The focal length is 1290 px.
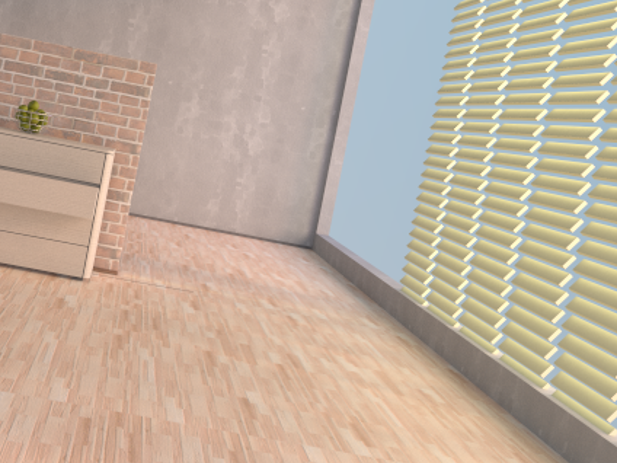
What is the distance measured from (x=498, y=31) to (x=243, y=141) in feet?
14.0

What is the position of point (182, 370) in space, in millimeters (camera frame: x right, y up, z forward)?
(-419, -460, 4291)

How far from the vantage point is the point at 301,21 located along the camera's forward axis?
996cm

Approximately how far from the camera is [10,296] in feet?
16.6

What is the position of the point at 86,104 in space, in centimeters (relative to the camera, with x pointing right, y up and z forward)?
(-108, 62, 622)

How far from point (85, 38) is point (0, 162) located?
4.19 meters

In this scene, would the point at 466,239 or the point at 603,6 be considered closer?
the point at 603,6

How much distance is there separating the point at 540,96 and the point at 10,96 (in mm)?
2564

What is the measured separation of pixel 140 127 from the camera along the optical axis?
6.27m

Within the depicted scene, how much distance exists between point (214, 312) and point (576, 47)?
6.49 ft

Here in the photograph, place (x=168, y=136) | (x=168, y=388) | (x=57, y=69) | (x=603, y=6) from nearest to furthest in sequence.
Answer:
(x=168, y=388) → (x=603, y=6) → (x=57, y=69) → (x=168, y=136)

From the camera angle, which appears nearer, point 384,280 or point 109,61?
point 109,61

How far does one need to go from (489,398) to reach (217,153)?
209 inches

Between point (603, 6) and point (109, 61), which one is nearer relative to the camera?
point (603, 6)

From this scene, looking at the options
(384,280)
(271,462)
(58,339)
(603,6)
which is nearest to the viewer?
(271,462)

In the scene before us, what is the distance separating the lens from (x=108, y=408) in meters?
3.55

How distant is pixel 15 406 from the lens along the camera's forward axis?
335cm

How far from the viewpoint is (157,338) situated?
4.80m

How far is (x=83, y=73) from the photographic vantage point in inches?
244

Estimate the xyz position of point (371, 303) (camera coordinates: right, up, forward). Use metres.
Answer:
(0.35, -0.40, 7.32)

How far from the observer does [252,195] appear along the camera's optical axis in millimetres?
10042

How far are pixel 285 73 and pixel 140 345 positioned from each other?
5.66 meters

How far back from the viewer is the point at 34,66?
6.17 m
